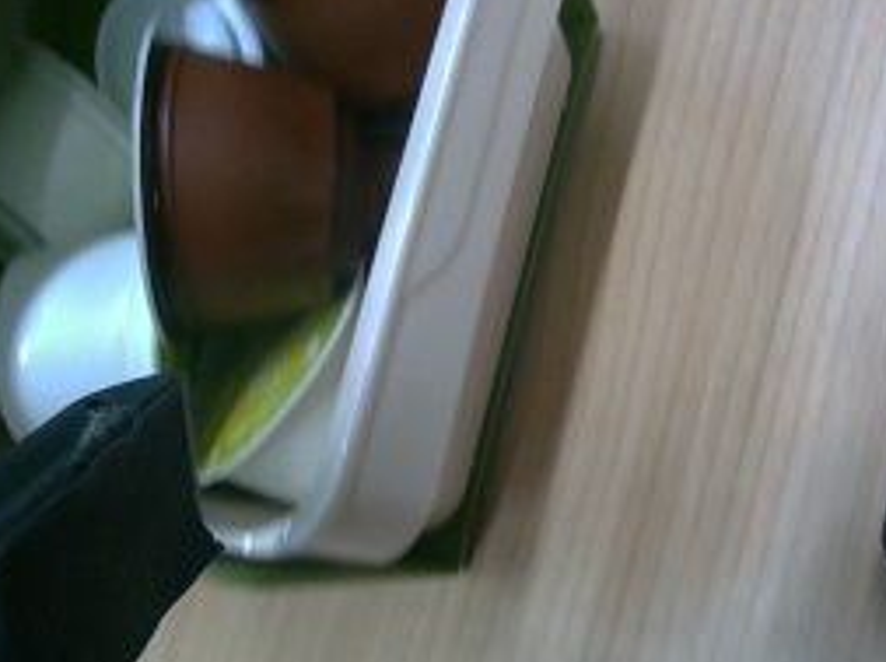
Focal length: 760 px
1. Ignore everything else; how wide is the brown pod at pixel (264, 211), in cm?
Roughly 3.8 centimeters.
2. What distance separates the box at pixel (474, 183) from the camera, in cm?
Roughly 12.9 centimeters.
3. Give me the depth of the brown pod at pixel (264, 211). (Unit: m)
Roughly 0.124 meters.
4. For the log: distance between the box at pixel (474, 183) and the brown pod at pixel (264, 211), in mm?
Roughly 35 millimeters.
